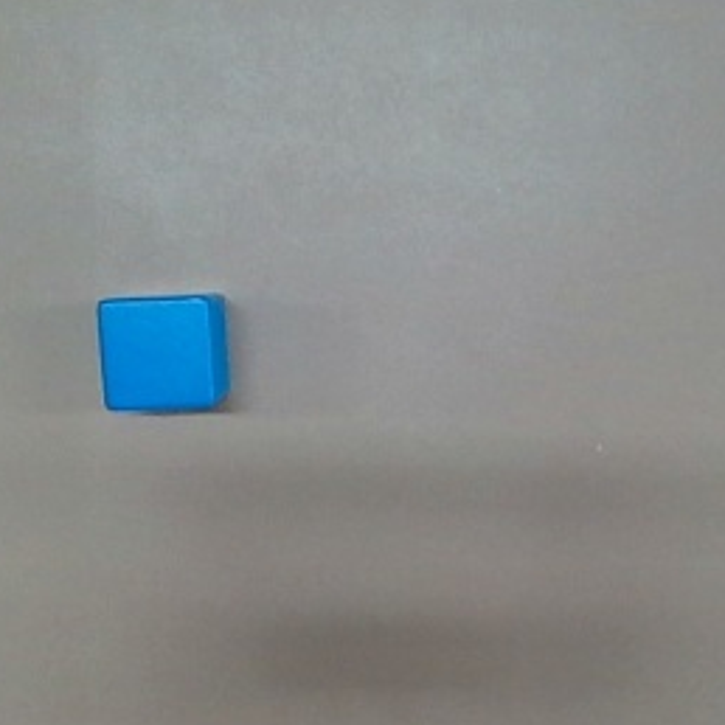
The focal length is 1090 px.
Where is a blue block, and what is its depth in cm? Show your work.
Pixel: (161, 341)
Endpoints: (103, 357), (226, 351)
Apparent size = √((226 − 103)² + (357 − 351)²) = 123 px
Real size ≈ 5.5 cm
Depth = focal length × real size / apparent size = 1090 × 5.5 / 123 = 48.7 cm
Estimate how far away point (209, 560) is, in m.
0.548
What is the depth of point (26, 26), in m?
0.499
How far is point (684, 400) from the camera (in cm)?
52.9
